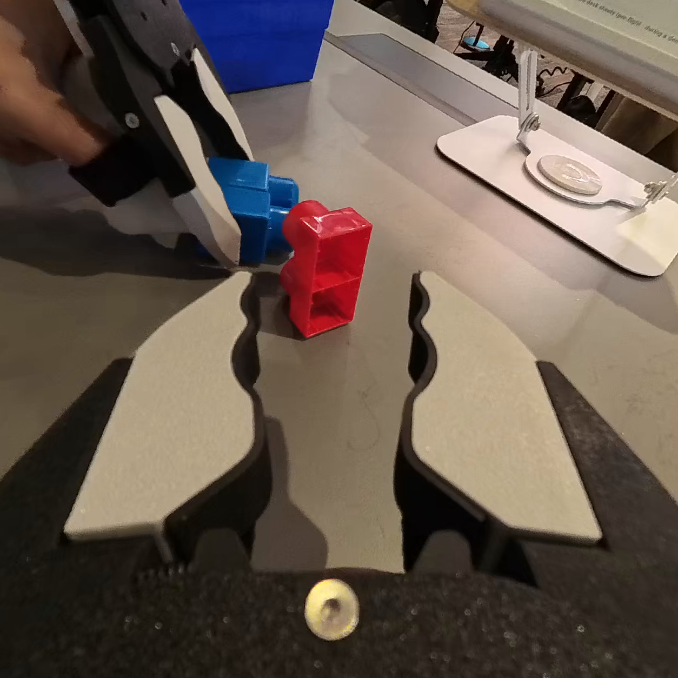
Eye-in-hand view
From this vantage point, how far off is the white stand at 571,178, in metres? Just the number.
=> 0.398
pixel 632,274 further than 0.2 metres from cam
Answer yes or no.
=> Yes
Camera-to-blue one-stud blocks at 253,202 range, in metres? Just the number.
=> 0.242
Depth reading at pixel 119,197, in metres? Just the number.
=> 0.206
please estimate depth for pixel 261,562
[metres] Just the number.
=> 0.169
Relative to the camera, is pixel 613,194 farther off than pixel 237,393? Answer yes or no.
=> Yes
